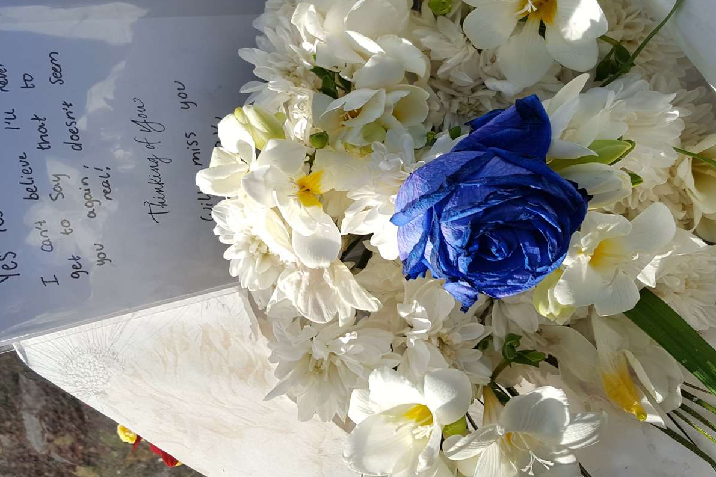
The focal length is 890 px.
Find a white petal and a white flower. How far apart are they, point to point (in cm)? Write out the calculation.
White petal: at (379, 446), depth ≈ 30.6 cm
White flower: at (532, 5), depth ≈ 32.4 cm
Gap across the image ≈ 16.5 cm
Depth gap = 32.4 - 30.6 = 1.8 cm
Straight-line distance = √(gap across the image² + depth gap²) = √(16.5² + 1.8²) = 16.6 cm
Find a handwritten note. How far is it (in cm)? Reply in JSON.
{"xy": [58, 148], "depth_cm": 34.6}
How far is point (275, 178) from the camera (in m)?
0.297
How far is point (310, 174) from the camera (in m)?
0.311
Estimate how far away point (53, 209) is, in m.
0.344
